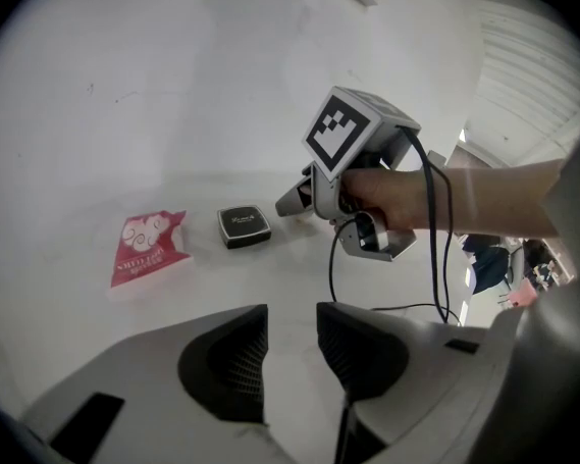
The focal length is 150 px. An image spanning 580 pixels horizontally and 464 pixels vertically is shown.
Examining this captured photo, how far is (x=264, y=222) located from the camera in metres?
0.213

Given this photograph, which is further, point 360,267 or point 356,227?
point 360,267

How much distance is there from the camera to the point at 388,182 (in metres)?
0.117

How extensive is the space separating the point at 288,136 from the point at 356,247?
327 mm

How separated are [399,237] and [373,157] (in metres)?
0.089

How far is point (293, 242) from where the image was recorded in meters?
0.226

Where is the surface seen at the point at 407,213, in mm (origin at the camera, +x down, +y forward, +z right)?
(-15, 114, 100)

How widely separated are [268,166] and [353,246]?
0.315 m

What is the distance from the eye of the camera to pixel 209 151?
27.5 centimetres

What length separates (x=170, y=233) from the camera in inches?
5.97

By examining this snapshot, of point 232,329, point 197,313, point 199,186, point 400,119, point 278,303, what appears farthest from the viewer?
point 199,186

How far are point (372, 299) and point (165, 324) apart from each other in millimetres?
235

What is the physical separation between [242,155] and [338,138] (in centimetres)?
27.9

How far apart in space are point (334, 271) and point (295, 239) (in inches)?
2.94

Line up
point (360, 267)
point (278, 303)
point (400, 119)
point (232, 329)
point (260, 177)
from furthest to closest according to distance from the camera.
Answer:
point (260, 177) > point (360, 267) > point (278, 303) > point (400, 119) > point (232, 329)

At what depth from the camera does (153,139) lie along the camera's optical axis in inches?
7.69

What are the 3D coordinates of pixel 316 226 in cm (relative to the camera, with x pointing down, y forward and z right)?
(-0.9, 26.8, 4.7)

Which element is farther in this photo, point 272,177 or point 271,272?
point 272,177

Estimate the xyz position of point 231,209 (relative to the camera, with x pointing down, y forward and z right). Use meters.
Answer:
(-0.033, 0.215, -0.085)

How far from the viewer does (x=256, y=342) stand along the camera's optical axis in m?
0.078

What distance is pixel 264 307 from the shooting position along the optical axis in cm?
9.5

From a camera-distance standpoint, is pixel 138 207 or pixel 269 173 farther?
pixel 269 173

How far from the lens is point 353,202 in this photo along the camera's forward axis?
144mm
